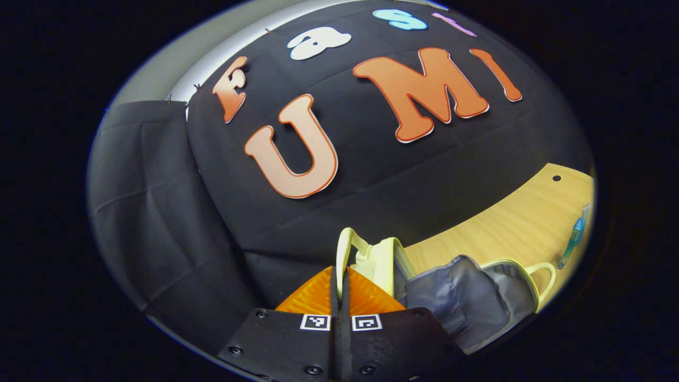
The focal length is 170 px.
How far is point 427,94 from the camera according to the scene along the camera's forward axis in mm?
368

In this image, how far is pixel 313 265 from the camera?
715 mm

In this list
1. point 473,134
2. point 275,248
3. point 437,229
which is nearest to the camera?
point 473,134

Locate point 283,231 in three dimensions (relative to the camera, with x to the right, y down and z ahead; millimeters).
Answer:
(-229, 169, 653)

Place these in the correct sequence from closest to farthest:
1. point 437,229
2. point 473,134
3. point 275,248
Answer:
point 473,134 < point 437,229 < point 275,248

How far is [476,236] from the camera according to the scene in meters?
0.429

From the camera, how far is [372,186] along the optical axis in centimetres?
52.3

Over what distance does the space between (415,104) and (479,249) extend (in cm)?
54.0

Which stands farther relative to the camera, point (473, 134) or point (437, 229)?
point (437, 229)

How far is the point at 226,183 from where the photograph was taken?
2.035ft

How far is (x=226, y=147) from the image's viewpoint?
0.581 metres

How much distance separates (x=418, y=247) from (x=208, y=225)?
89.0 cm

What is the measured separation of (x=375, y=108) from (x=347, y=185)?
0.283 meters

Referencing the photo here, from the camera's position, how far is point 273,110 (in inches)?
19.19

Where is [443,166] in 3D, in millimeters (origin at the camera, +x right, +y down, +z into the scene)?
(325, -100, 453)

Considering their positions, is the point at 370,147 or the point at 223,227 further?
the point at 223,227

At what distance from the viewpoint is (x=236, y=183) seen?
615 mm

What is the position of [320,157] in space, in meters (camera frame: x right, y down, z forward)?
(-0.058, -0.128, 0.506)

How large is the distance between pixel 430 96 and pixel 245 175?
28.42 inches

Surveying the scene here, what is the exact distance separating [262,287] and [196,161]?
0.777 meters

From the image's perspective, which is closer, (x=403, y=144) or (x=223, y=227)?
(x=403, y=144)

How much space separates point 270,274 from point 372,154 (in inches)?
28.86

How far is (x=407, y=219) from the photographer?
0.550 meters
